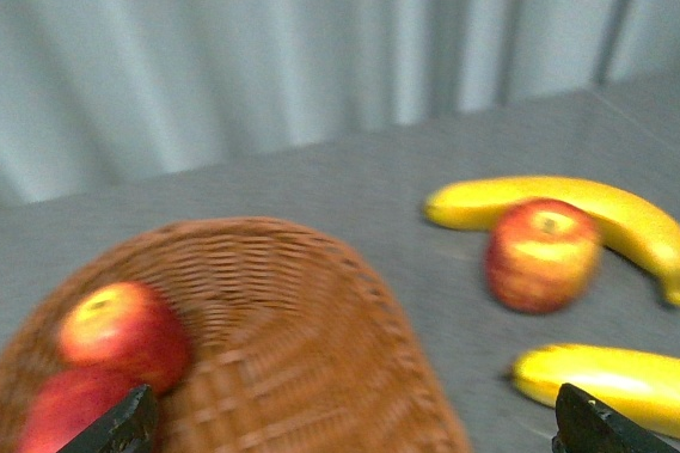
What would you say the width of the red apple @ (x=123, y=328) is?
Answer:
7.7cm
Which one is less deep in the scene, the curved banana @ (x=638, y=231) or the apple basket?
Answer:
The apple basket
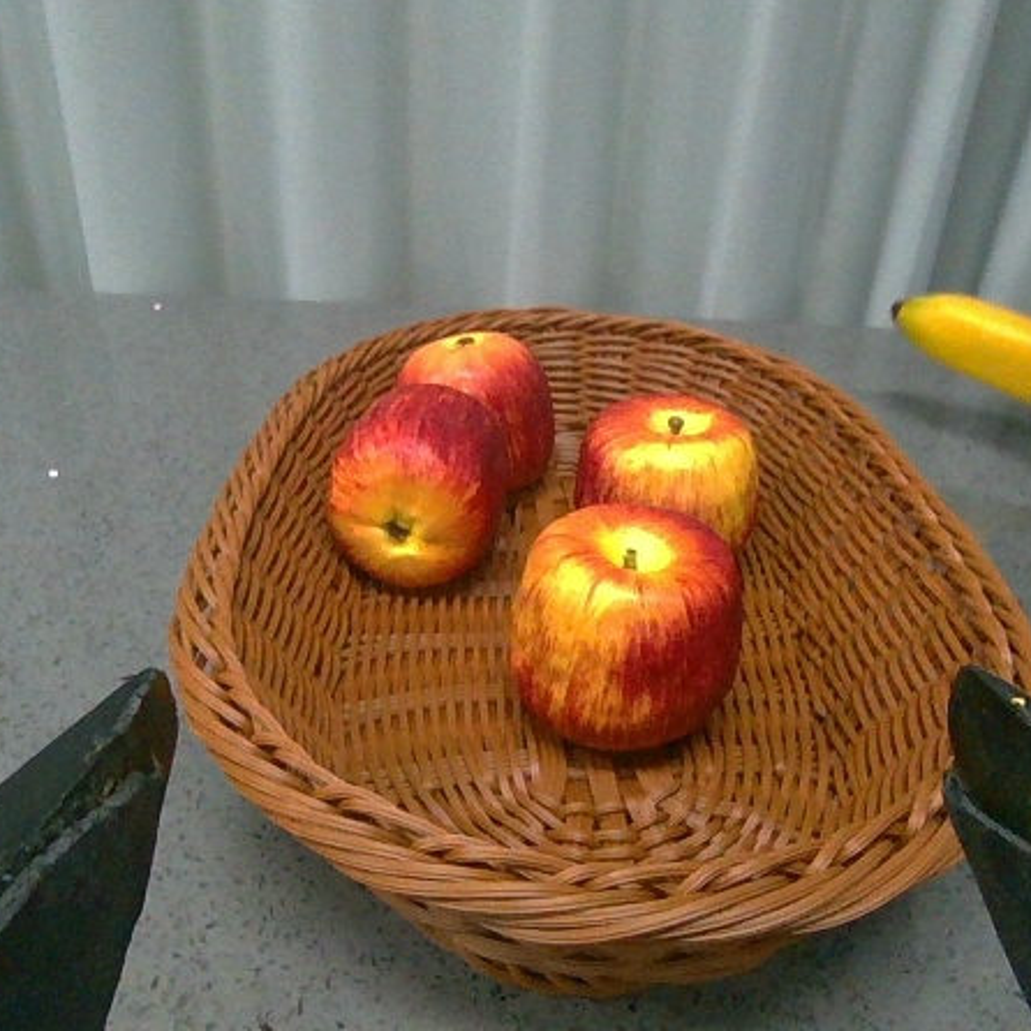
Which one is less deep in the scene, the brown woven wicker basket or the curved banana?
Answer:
The brown woven wicker basket
